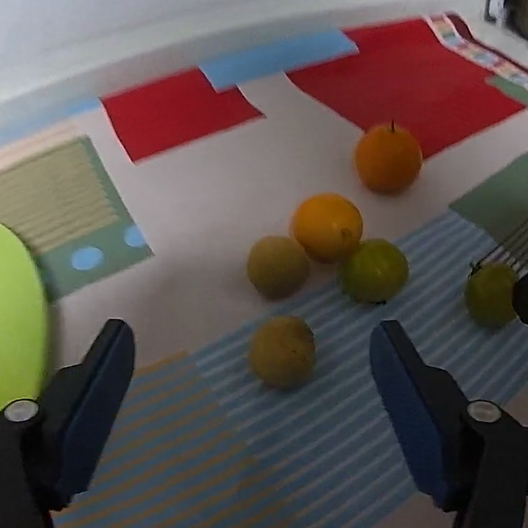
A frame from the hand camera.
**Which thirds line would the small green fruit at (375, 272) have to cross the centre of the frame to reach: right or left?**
left

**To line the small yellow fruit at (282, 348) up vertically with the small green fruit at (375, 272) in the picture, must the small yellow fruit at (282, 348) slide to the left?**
no

